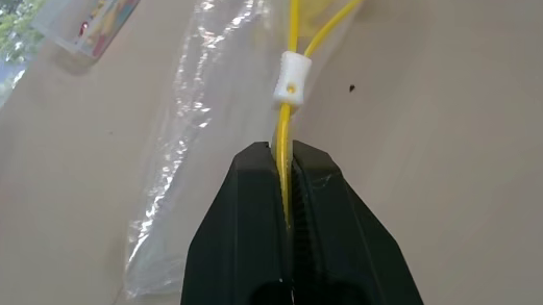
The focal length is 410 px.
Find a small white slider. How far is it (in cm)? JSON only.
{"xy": [290, 91], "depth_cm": 9.0}
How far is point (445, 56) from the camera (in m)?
0.146
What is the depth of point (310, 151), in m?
0.085
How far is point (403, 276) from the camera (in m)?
0.062
